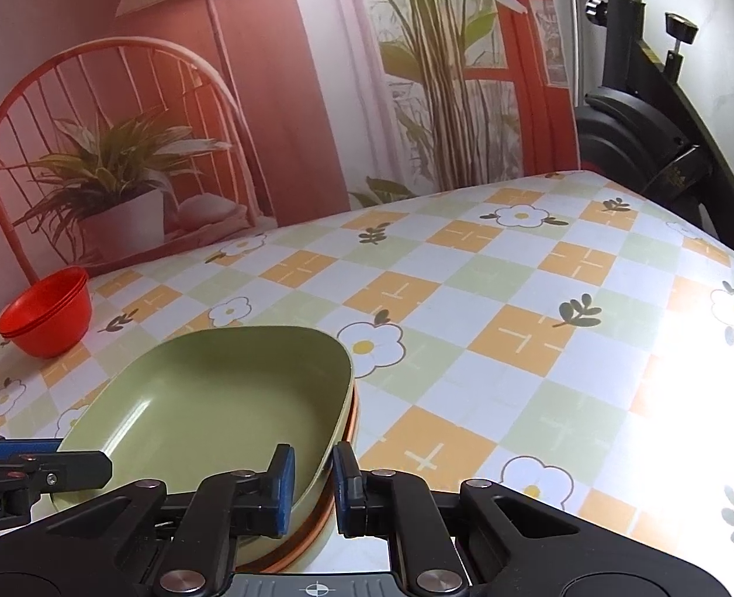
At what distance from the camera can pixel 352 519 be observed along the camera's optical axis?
9.1 cm

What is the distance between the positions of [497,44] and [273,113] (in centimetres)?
34.7

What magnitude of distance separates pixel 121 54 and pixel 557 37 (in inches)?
24.84

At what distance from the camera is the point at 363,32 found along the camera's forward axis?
20.72 inches

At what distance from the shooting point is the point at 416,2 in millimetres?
511

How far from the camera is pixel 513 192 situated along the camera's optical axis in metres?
0.48

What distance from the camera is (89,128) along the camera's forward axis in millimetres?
487

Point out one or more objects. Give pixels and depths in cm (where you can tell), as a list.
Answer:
- deep green plate [215, 404]: 21.1 cm
- orange plate [294, 551]

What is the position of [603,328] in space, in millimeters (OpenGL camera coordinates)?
(163, -16, -268)

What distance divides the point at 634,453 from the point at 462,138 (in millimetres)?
543

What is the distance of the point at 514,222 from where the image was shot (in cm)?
41.5

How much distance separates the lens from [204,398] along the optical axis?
8.45 inches

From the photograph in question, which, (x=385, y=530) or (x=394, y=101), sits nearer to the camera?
(x=385, y=530)

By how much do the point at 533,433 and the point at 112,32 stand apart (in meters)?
0.62

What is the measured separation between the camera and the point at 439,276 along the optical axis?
35.4 cm

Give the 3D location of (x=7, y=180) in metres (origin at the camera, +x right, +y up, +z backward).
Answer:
(-0.517, 0.197, -0.470)

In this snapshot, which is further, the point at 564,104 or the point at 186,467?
the point at 564,104

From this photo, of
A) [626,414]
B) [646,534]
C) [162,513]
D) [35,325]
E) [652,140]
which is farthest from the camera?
[652,140]
